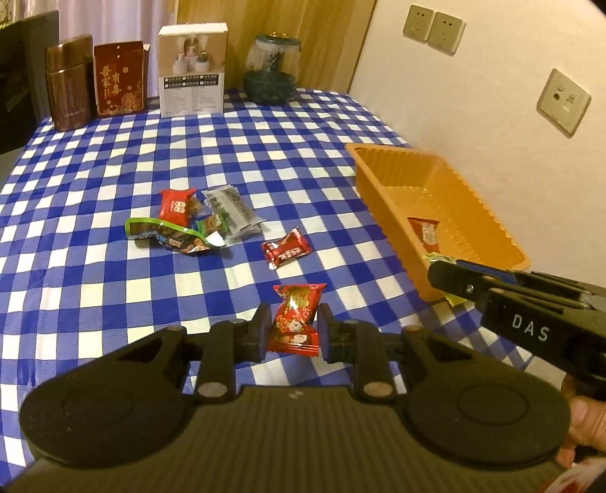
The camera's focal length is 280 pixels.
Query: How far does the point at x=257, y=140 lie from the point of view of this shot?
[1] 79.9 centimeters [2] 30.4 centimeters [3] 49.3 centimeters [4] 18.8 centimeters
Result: 3
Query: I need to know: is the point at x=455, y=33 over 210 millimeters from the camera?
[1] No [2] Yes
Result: 2
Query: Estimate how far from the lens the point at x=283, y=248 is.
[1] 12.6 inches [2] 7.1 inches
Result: 1
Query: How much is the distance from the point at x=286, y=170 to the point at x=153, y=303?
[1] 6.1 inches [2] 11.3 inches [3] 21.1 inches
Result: 2
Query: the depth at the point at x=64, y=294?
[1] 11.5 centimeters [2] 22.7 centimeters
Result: 2
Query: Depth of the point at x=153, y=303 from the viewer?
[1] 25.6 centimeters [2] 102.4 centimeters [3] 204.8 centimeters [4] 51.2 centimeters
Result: 1
